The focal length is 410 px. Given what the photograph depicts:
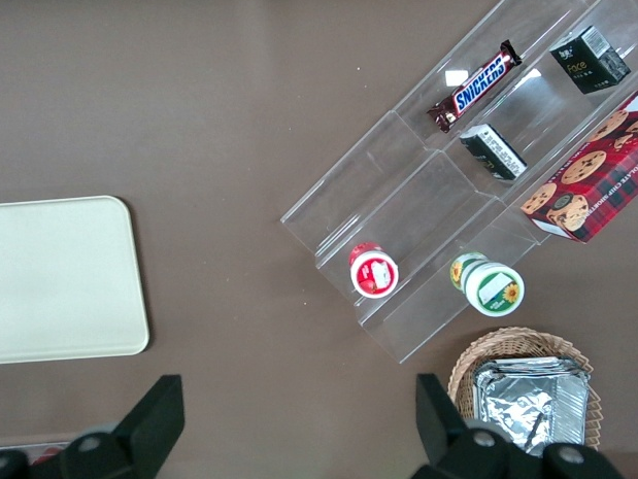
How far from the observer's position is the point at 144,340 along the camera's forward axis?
0.664m

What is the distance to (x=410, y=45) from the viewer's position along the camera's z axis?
0.567 m

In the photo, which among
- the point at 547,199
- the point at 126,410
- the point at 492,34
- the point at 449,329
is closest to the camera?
the point at 547,199

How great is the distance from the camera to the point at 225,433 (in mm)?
689

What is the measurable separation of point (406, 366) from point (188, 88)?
537mm

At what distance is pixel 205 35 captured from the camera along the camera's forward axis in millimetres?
577

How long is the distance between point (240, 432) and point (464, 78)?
64.8 centimetres

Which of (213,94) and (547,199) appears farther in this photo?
(213,94)

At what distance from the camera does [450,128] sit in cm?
53.5

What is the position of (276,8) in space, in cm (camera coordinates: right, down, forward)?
(-5.8, -32.0, 56.9)

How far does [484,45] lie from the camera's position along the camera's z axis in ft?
1.833

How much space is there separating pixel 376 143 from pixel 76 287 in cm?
51.6

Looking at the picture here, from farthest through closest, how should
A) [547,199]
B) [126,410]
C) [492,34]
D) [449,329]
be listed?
1. [126,410]
2. [449,329]
3. [492,34]
4. [547,199]

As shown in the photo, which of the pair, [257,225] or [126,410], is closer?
[257,225]

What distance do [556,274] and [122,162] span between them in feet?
2.207

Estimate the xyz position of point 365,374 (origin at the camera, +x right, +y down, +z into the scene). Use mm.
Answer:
(75, 218, 658)

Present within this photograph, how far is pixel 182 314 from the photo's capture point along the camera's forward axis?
65.6cm

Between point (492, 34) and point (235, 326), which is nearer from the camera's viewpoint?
point (492, 34)

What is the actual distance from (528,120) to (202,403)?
0.663m

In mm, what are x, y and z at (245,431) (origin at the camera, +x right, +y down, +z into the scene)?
(-121, 318, 686)

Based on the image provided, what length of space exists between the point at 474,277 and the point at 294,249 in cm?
30.4

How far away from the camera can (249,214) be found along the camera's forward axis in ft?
2.039

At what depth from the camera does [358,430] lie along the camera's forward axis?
0.675 meters
